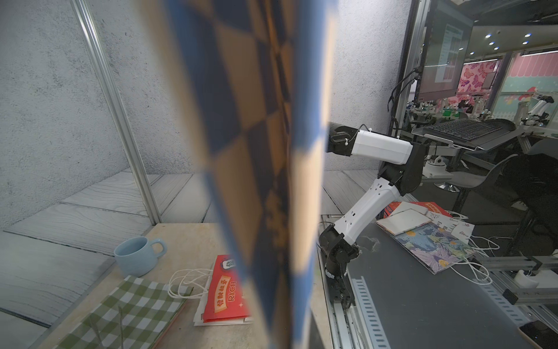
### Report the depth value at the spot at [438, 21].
The z-distance from the camera to the spot at [438, 21] is 48.0 cm.

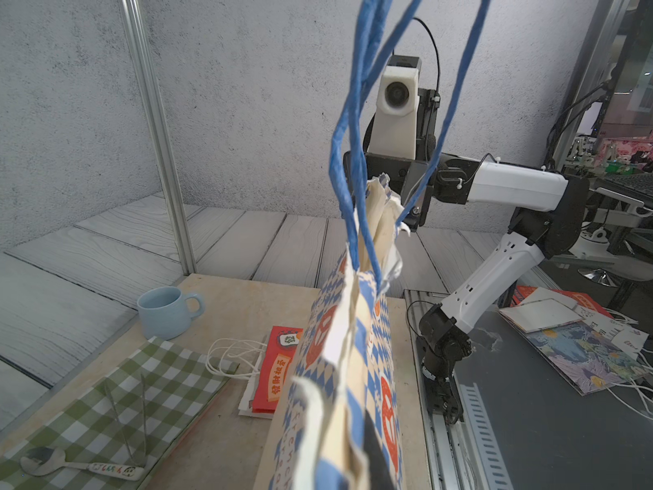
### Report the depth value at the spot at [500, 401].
The z-distance from the camera to the spot at [500, 401] is 52.8 cm.

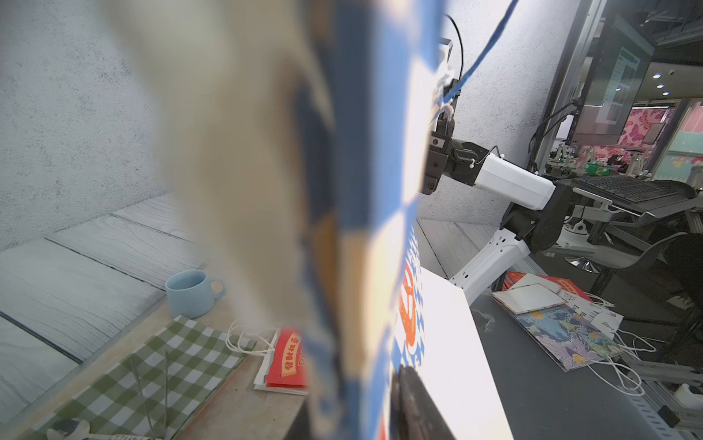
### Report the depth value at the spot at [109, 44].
The z-distance from the camera to the spot at [109, 44] is 53.0 cm.

